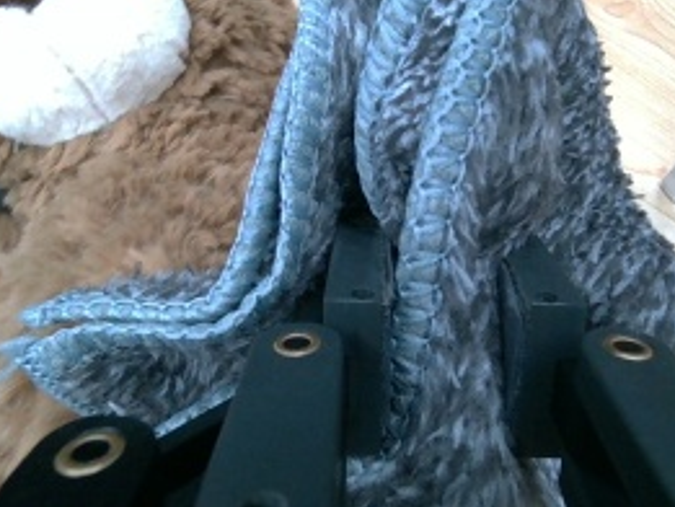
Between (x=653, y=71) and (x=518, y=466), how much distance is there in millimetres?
235

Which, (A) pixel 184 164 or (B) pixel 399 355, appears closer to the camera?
(B) pixel 399 355

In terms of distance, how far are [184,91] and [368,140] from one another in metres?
0.094

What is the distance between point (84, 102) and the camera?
0.156 meters

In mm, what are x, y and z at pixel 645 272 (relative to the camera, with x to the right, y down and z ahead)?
(57, 4, 99)

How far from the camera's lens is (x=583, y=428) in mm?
68

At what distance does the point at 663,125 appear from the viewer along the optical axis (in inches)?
9.20

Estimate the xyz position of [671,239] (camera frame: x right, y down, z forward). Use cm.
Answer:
(13.2, -0.6, 21.1)

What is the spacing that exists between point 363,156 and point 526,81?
1.07 inches

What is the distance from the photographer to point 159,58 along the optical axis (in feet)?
0.516

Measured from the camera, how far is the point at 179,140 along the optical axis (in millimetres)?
156

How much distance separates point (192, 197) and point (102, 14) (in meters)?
0.055

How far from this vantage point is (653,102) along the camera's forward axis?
0.240m

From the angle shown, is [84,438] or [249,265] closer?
[84,438]

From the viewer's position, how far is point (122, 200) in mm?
148

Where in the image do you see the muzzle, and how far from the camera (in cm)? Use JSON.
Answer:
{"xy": [58, 40], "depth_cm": 14.9}

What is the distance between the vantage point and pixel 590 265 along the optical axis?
0.099m
